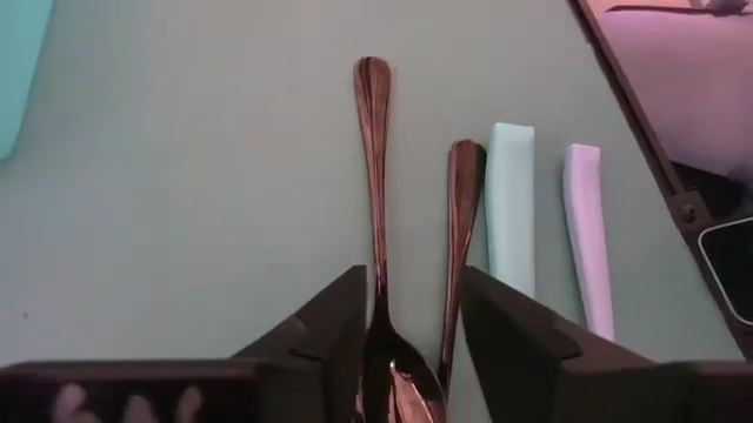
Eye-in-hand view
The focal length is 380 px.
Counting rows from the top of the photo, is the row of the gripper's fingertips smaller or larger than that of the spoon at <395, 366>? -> Smaller.
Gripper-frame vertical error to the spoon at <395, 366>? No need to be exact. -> 4 centimeters down.
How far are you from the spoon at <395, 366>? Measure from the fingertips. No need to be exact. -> Roughly 4 centimeters.
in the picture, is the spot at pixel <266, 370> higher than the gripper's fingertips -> No.
